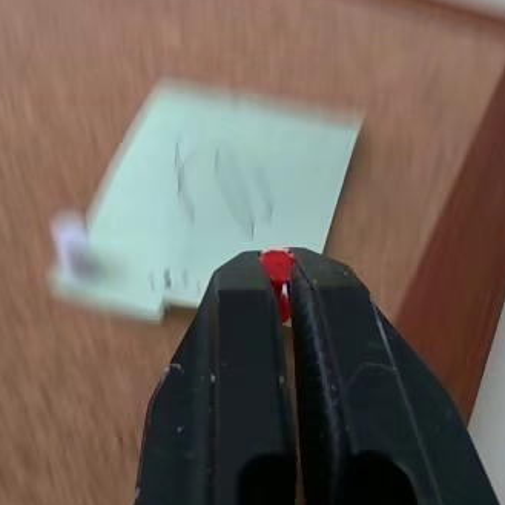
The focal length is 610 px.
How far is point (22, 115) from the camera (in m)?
0.15
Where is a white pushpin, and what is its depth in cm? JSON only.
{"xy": [69, 232], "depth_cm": 12.7}
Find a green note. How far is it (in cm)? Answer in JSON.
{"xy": [218, 174], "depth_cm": 14.0}
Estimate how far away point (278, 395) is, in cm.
6.3
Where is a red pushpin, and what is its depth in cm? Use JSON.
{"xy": [277, 261], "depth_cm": 9.6}
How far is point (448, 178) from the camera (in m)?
0.14
